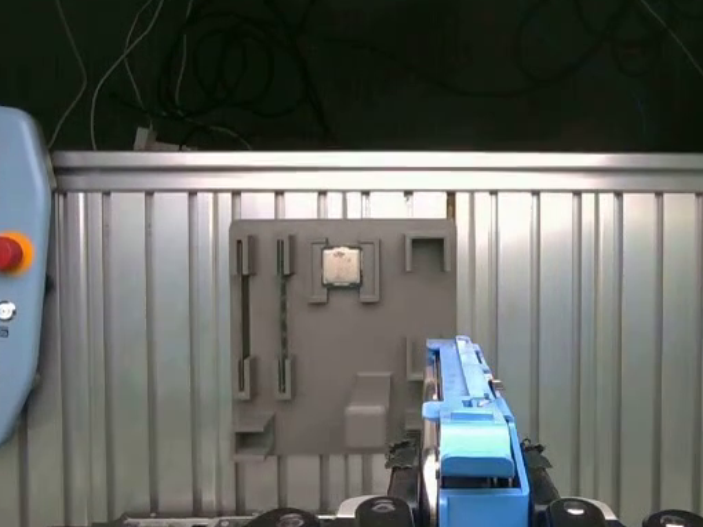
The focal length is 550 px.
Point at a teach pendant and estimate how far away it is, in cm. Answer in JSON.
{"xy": [8, 297], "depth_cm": 45.8}
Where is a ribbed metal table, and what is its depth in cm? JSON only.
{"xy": [648, 340], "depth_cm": 51.9}
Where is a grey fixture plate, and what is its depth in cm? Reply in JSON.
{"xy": [343, 331], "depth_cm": 49.6}
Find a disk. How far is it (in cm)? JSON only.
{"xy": [462, 402], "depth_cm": 15.8}
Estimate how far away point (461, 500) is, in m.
0.12
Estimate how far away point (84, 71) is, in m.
1.30
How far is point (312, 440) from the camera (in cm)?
49.8
